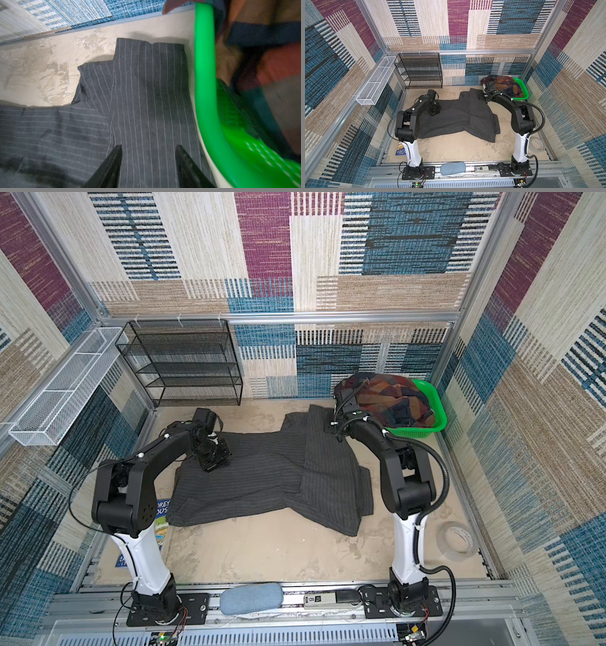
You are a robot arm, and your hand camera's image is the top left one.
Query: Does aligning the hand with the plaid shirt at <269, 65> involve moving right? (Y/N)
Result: Y
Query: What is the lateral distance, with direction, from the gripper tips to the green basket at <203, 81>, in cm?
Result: Maybe 4.4 cm to the right.
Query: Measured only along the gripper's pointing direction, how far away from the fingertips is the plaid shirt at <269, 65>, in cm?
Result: 2.3 cm forward.
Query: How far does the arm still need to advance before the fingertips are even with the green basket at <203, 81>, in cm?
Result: About 1.5 cm along the axis.
